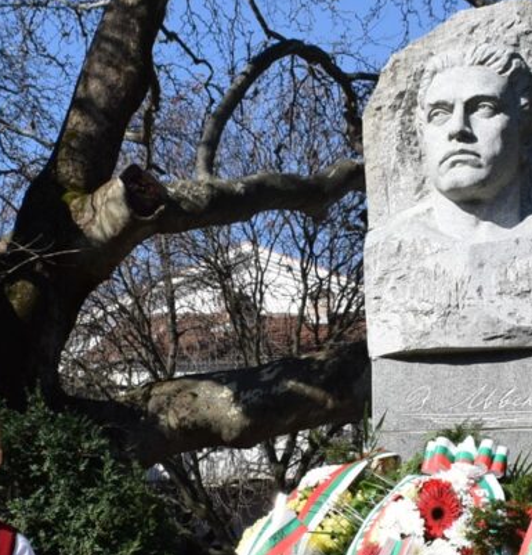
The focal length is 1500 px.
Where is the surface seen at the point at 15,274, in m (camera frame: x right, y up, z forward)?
(-2.27, 0.03, 13.63)

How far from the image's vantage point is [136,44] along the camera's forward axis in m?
14.8

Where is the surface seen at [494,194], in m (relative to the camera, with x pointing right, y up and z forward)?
(0.93, 0.33, 6.20)

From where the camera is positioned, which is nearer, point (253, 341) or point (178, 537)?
point (178, 537)

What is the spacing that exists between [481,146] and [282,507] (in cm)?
177

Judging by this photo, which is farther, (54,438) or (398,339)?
(54,438)

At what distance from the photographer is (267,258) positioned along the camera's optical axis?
21.1 m

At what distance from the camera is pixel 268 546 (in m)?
5.13

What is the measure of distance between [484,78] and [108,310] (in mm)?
15126

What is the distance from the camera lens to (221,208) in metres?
13.9

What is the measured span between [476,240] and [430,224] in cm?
20

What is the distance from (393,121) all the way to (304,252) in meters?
13.9

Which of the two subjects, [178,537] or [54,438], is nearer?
[54,438]

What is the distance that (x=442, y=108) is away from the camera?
6209mm

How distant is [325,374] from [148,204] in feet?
7.87

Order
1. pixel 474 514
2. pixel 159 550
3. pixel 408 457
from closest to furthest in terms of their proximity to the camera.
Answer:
pixel 474 514, pixel 408 457, pixel 159 550

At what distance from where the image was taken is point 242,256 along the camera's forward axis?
68.2 feet

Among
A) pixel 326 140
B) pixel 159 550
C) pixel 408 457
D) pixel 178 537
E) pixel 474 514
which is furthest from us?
pixel 326 140

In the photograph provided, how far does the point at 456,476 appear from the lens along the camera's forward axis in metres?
4.93

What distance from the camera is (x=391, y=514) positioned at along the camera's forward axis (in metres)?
4.84

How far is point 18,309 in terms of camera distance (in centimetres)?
1356

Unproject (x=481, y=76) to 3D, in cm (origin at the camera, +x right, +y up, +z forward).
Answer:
(86, 80, 615)

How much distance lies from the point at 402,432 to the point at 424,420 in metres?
0.11
